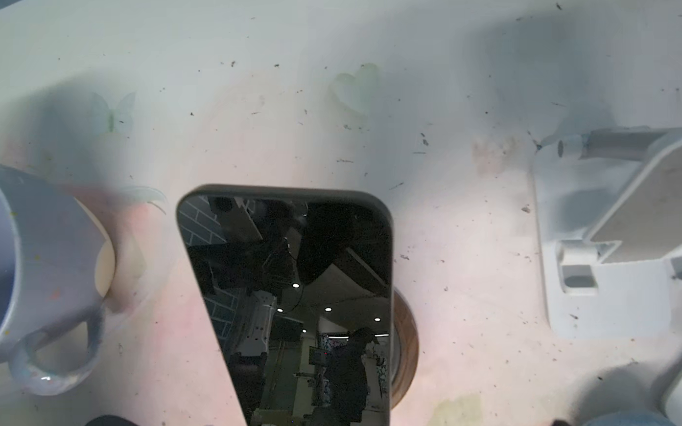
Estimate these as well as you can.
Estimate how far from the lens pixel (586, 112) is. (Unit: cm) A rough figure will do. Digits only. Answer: 20
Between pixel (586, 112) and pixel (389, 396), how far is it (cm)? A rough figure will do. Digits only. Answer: 20
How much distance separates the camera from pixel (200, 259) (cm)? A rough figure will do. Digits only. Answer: 12
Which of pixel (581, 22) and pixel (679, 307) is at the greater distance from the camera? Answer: pixel (581, 22)
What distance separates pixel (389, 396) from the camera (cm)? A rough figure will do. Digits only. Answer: 13
